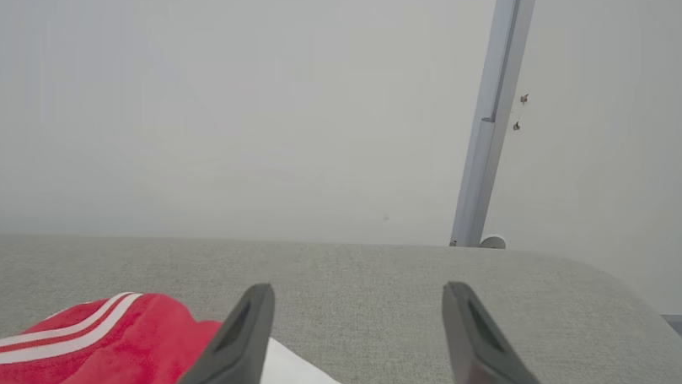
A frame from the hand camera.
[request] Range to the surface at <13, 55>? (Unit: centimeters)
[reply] 50.0 cm
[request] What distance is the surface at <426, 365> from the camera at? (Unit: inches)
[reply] 10.9 in
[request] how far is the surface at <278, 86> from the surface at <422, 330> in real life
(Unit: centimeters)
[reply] 35.0 cm
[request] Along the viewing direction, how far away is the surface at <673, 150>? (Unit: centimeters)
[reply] 62.0 cm
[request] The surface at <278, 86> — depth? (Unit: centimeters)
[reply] 52.8 cm
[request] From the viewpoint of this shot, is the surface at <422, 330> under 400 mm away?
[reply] Yes
